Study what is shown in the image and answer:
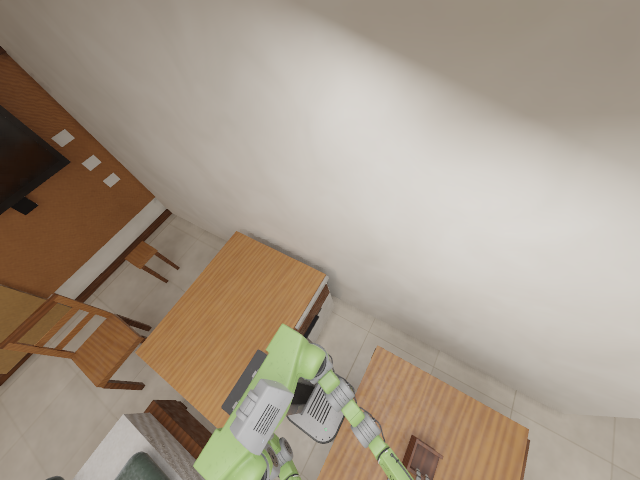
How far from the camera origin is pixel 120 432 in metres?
1.764

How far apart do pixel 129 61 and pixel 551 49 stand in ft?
5.196

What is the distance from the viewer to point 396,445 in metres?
1.401

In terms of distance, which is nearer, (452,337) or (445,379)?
(452,337)

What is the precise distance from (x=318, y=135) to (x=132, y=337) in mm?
2407

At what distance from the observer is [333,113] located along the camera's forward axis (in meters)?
0.840

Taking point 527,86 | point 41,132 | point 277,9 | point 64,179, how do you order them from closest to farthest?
1. point 527,86
2. point 277,9
3. point 41,132
4. point 64,179

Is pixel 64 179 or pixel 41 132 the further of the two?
pixel 64 179

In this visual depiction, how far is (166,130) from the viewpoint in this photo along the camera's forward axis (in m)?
1.601

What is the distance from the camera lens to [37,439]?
94.34 inches

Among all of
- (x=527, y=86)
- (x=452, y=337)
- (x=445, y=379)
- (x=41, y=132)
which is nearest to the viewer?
(x=527, y=86)

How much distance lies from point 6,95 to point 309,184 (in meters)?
2.723

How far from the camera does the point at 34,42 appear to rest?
5.193ft

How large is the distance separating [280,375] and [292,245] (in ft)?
4.078

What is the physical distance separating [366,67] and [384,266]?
3.544 feet

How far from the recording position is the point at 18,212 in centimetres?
236.0

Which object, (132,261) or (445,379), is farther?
(132,261)

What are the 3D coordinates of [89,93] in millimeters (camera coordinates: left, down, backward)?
(1576, -1002, -1772)

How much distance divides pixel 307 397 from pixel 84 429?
2189 mm

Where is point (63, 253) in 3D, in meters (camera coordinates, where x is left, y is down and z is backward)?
(2.736, 0.144, -2.763)

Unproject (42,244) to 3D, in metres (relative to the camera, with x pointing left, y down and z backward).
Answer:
(2.772, 0.045, -2.588)

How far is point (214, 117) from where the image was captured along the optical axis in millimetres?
1214

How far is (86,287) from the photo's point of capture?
312.6cm
